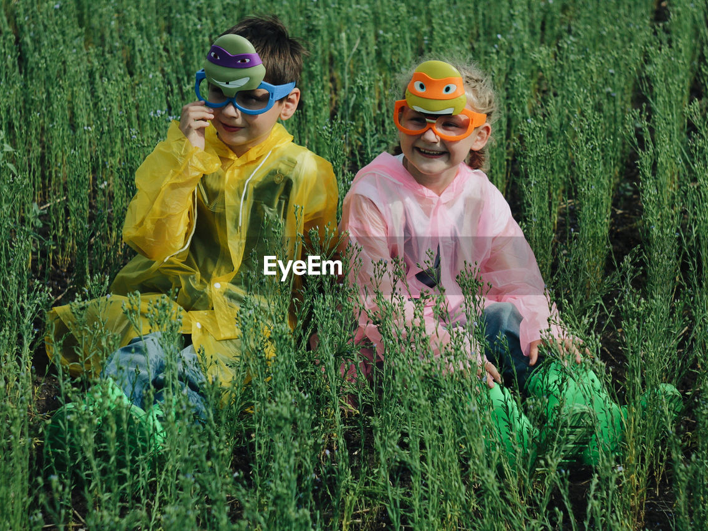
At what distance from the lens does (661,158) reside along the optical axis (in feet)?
11.8

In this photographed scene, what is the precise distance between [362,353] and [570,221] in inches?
71.5

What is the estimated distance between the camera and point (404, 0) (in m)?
5.99

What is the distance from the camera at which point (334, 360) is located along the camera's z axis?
8.10 feet

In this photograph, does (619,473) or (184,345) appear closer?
(619,473)

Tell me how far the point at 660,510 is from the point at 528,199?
1477 millimetres

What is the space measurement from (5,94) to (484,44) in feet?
9.80

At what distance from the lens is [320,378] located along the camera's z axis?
2560 millimetres

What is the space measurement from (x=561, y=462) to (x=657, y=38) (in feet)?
13.1

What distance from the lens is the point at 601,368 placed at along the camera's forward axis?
227 cm

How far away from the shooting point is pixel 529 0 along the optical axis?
6.09 m

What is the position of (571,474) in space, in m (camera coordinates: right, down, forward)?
(0.73, 0.70, 2.58)

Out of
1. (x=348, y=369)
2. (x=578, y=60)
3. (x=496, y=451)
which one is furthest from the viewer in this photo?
(x=578, y=60)

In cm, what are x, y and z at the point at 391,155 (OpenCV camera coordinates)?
(15, -43, 302)

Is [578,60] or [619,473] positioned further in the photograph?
[578,60]

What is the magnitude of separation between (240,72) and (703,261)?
1.99m

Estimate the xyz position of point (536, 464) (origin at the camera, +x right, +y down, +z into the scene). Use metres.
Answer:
(0.58, 0.63, 2.43)

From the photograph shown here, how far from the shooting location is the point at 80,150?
371cm

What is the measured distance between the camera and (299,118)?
4.14 meters

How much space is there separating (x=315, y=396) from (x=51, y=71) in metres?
2.84

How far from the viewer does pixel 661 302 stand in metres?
2.41

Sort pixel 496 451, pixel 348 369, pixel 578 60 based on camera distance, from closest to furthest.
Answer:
1. pixel 496 451
2. pixel 348 369
3. pixel 578 60

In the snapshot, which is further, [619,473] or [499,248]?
[499,248]
